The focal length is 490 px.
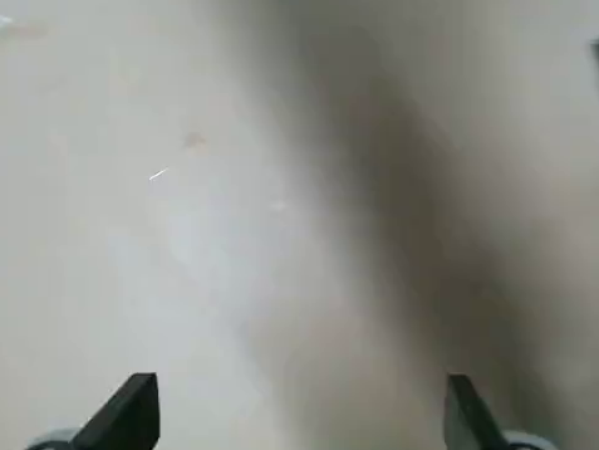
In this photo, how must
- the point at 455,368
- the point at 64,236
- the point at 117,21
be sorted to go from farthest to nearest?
the point at 455,368 → the point at 64,236 → the point at 117,21

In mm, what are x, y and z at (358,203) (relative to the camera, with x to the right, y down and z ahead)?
(63, -23, 518)

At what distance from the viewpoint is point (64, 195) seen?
0.513 metres

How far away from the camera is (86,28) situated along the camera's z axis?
0.475 meters

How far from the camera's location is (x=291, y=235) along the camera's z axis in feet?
1.723

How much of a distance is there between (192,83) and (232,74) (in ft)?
0.133

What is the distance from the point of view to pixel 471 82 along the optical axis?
0.485 metres

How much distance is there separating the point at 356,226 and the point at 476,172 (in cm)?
14.1

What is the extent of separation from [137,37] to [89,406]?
41.3cm

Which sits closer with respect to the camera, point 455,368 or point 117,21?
point 117,21

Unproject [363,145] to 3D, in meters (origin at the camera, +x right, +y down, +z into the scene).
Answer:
(0.067, -0.083, 0.502)

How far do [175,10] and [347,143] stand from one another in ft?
0.689

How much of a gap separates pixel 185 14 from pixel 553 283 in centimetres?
48.6

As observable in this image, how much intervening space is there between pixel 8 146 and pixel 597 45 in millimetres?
602

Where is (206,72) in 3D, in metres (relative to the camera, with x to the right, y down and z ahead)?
(-0.091, -0.151, 0.486)

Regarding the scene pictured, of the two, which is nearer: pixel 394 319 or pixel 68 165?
pixel 68 165

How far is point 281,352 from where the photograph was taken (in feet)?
1.826

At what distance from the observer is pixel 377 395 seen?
22.59 inches

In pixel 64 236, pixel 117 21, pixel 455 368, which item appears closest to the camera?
pixel 117 21

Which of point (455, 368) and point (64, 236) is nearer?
point (64, 236)

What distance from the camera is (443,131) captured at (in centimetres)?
49.8

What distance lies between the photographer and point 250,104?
1.621 feet

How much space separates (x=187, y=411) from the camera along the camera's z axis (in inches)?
22.62
